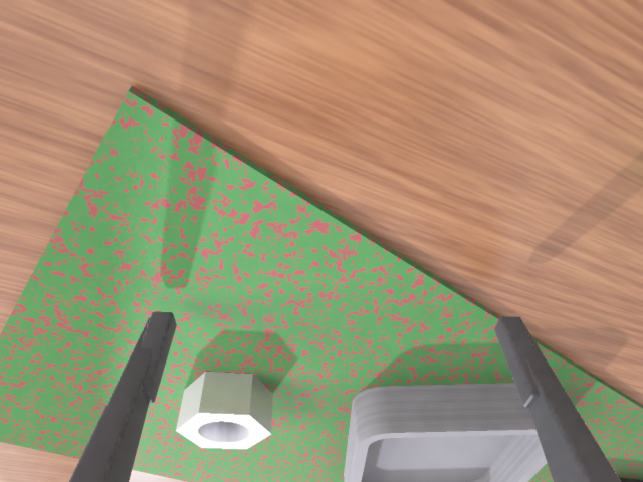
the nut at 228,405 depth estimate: 6.2 inches
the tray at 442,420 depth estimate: 6.7 inches
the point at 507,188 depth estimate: 4.5 inches
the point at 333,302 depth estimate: 5.5 inches
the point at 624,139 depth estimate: 4.1 inches
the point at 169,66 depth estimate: 3.5 inches
